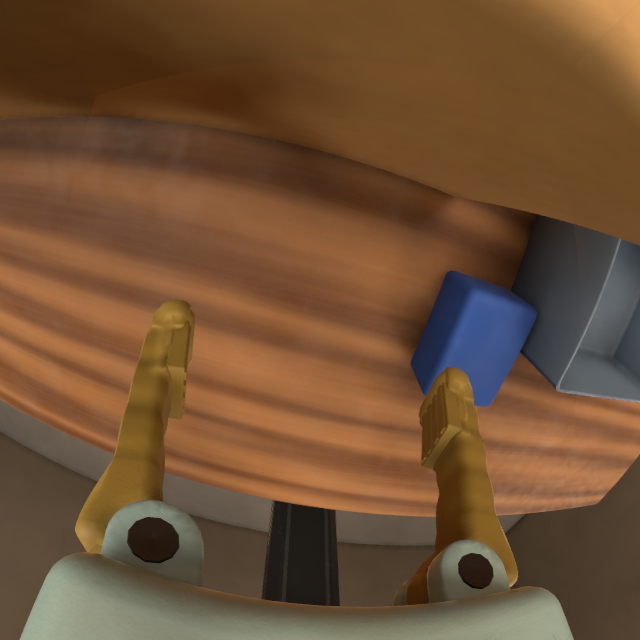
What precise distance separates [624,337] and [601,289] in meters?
0.176

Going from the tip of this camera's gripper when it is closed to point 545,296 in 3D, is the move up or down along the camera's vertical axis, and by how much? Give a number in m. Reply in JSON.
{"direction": "up", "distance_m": 0.033}

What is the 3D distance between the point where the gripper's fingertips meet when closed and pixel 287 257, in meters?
0.088

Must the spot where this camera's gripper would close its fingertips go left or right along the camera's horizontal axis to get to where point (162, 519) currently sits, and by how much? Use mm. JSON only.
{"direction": "left", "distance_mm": 26}

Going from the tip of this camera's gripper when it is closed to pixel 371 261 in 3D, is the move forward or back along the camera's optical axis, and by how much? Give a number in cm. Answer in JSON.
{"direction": "forward", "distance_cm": 6.6}

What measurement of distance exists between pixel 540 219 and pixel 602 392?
12.1 cm

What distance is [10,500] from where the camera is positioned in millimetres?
1002

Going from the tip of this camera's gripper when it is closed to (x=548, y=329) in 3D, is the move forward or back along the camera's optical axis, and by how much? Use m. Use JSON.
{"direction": "forward", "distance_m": 0.027}

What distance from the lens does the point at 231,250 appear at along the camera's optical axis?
197 millimetres

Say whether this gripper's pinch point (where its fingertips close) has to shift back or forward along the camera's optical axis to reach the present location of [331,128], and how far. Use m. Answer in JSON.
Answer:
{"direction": "back", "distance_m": 0.044}

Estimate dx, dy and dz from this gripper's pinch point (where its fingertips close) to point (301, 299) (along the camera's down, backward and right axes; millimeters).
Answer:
(-32, -76, -10)

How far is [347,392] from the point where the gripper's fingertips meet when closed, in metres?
0.114

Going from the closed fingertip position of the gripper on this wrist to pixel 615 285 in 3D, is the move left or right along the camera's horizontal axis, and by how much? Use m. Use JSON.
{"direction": "right", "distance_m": 0.253}

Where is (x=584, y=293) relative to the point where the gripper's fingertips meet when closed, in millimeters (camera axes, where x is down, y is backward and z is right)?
(-32, -1, 141)

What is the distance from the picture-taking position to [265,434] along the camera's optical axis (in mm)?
258

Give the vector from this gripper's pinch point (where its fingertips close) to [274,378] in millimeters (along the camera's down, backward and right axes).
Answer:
(24, -101, -31)

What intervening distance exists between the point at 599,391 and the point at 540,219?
0.119 metres

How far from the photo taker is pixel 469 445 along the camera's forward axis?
9.5cm

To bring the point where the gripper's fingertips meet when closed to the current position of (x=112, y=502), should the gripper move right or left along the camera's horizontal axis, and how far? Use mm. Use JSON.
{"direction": "left", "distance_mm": 38}

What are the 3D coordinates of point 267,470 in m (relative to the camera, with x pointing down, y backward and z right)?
(0.136, -0.277, -0.048)
